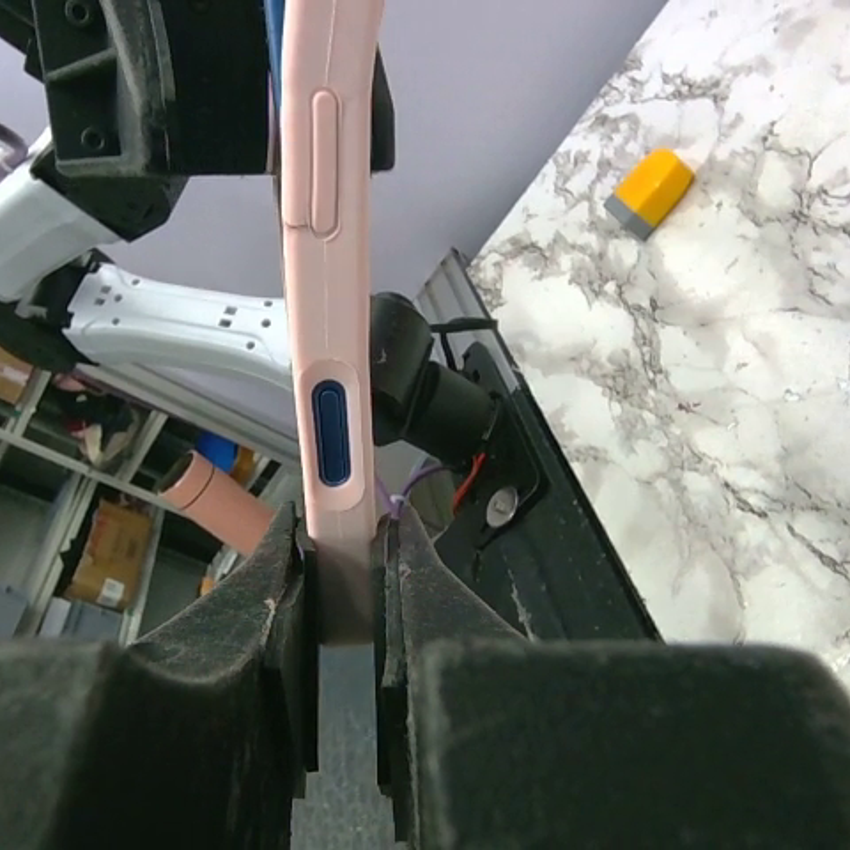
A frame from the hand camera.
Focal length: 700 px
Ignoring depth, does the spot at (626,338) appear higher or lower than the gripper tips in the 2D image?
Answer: higher
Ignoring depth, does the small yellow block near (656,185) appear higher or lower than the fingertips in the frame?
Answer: higher
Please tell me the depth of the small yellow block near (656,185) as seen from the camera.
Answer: 44.5 centimetres
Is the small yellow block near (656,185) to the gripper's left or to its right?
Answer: right
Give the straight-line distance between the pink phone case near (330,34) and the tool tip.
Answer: 9.3 centimetres
